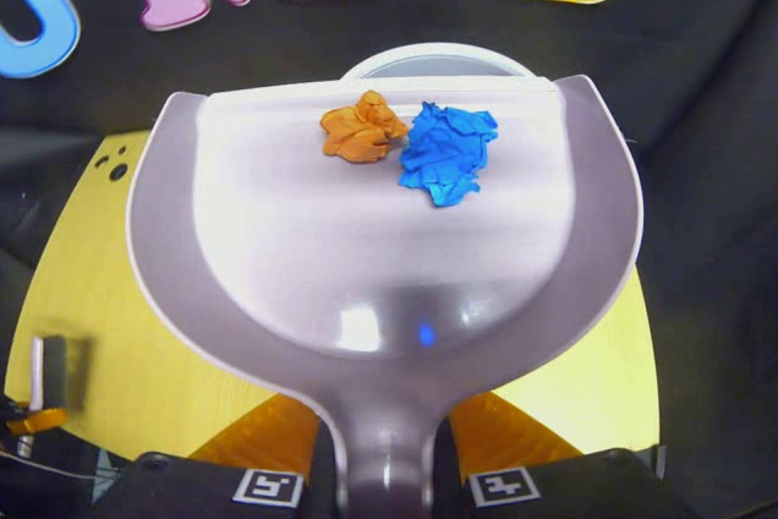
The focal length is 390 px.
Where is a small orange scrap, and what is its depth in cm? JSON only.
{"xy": [361, 127], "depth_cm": 16.5}
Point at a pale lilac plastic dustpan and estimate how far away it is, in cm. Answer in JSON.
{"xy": [377, 301], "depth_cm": 14.6}
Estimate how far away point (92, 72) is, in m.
0.44
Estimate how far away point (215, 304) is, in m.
0.14
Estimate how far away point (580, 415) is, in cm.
28.5
